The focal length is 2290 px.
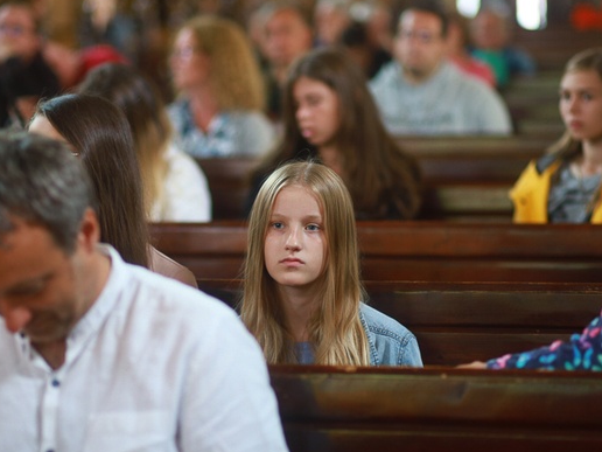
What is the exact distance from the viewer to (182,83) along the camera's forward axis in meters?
11.2

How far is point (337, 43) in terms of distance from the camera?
1737 centimetres

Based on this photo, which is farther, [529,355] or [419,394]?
[529,355]

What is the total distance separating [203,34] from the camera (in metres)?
11.1

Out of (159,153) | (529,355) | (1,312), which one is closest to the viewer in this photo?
(1,312)

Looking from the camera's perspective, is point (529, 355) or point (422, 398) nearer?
point (422, 398)

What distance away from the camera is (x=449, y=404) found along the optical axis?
12.7ft

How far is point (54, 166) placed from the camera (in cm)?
330

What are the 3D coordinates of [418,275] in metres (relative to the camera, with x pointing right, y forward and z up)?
(0.34, 6.56, -0.14)

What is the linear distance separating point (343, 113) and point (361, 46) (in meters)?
8.85

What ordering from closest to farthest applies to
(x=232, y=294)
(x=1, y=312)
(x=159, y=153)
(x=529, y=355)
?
(x=1, y=312), (x=529, y=355), (x=232, y=294), (x=159, y=153)

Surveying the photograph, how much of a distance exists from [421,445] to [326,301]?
1182mm

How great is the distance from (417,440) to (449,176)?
544 cm

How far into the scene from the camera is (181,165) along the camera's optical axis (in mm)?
8331

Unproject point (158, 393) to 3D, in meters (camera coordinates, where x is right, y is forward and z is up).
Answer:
(-0.22, 3.49, -0.25)

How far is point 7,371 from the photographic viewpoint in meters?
3.64

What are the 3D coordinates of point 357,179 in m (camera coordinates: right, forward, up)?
(0.20, 8.29, 0.17)

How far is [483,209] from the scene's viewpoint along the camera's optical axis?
883 cm

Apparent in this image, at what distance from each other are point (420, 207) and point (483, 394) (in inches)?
191

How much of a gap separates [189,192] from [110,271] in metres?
4.69

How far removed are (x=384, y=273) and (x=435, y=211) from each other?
92.8 inches

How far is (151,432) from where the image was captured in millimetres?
3485

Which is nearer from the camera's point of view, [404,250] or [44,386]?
[44,386]
